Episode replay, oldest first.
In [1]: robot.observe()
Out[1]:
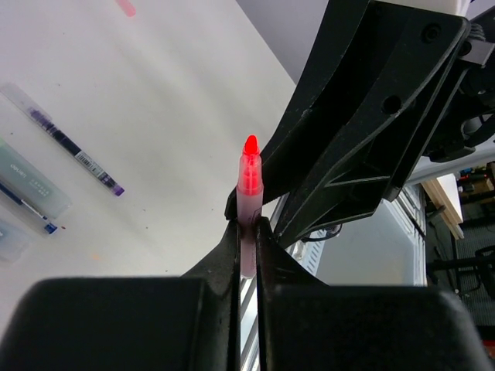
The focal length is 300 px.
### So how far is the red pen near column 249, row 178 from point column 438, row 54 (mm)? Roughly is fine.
92 millimetres

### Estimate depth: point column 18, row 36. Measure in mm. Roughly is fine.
302 millimetres

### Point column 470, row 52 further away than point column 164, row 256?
No

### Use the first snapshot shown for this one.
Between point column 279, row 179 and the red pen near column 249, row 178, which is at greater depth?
Point column 279, row 179

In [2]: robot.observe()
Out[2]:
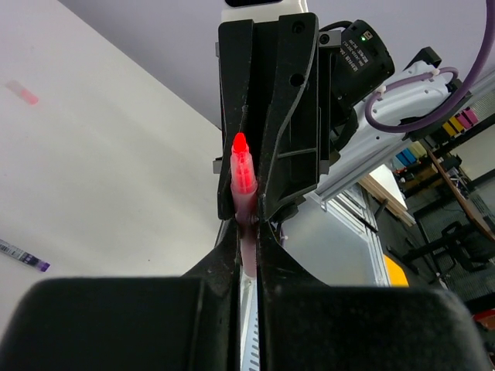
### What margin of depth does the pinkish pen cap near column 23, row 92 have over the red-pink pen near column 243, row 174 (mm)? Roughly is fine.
329 millimetres

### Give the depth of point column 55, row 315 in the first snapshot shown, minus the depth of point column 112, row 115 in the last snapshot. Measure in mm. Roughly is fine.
-510 millimetres

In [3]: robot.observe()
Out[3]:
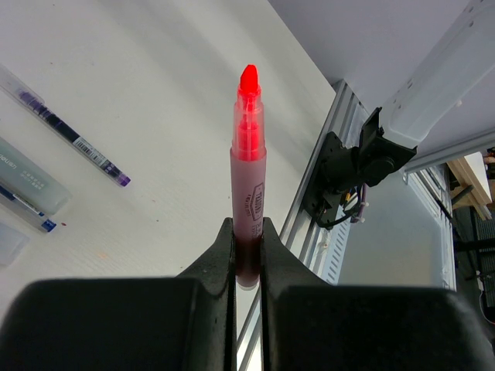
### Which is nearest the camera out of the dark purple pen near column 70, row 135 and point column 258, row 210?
Point column 258, row 210

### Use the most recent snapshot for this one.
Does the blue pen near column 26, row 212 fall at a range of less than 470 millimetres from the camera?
Yes

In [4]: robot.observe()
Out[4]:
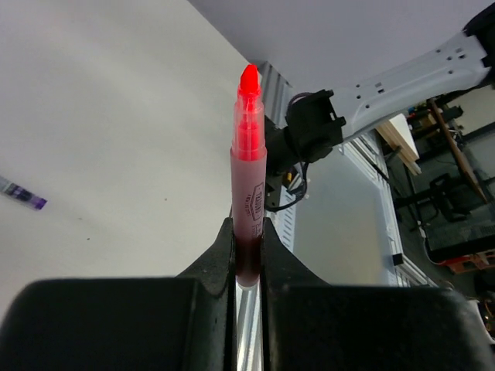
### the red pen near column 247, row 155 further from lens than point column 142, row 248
No

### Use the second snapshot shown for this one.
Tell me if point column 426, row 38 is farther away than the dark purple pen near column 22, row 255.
Yes

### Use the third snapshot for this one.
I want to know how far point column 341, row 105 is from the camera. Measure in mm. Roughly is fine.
666 millimetres

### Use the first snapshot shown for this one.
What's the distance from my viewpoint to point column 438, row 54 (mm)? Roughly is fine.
122 millimetres

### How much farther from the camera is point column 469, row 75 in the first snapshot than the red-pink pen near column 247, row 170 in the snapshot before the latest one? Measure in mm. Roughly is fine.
91 millimetres

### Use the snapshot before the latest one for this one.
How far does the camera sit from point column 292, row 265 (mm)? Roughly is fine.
89 millimetres

